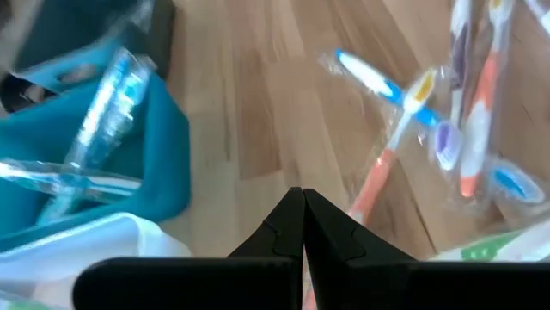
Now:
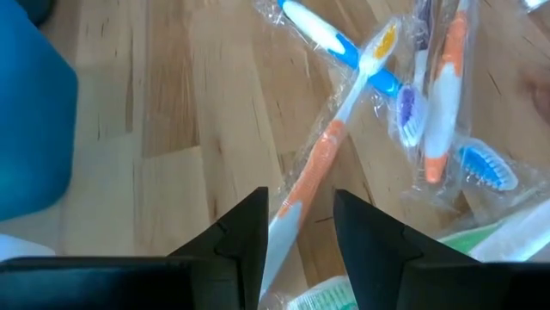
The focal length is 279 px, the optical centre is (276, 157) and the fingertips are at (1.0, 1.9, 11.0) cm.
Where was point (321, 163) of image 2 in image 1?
[376, 182]
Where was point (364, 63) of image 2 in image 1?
[408, 104]
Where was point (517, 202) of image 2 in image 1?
[541, 212]
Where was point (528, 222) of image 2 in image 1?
[544, 230]
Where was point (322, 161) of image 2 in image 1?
[377, 180]
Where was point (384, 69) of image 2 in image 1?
[425, 107]
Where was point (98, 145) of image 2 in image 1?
[207, 170]
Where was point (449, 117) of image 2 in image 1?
[479, 145]
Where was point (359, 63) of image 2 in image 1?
[403, 104]
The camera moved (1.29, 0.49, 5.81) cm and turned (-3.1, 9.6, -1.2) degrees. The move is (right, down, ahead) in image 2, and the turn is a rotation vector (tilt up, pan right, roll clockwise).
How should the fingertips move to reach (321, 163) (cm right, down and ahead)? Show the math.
In image 1: (376, 182)
Lens distortion: small
Without the rotation = (376, 182) rotated by (3.1, -9.6, 1.2) degrees = (325, 168)
Shift in y = 168 - 163 = 5 px, too small to triangulate
Estimated depth ≈ 15.0 cm
Right of the camera = (x - centre x) × depth / focal length = (321 - 276) × 15.0 / 279 = 2.4 cm
Down from the camera = (y - centre y) × depth / focal length = (163 - 157) × 15.0 / 279 = 0.3 cm
From the fingertips = (right, down, depth) - fingertips = (2.4, 0.3, 15.0) - (1.0, 1.9, 11.0) = (1.4, -1.6, 4.0) cm
Between the fingers? no
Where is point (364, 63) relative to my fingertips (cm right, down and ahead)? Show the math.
In image 1: (408, 104)
Lens distortion: small
Without the rotation = (408, 104) rotated by (3.1, -9.6, 1.2) degrees = (357, 94)
Shift in y = 94 - 63 = 31 px
Pixels from centre = 94 - 157 = -63 px
Depth = (focal length × move down - pixels from centre × move ahead) / shift = (279 × 0.49 - (-63) × 5.81) / 31 = (136.71 - (-366.03)) / 31 = 502.74 / 31 = 16.2 cm
Right of the camera = (x - centre x) × depth / focal length = (364 - 276) × 16.2 / 279 = 5.1 cm
Down from the camera = (y - centre y) × depth / focal length = (63 - 157) × 16.2 / 279 = -5.5 cm
From the fingertips = (right, down, depth) - fingertips = (5.1, -5.5, 16.2) - (1.0, 1.9, 11.0) = (4.1, -7.4, 5.2) cm
Between the fingers? no
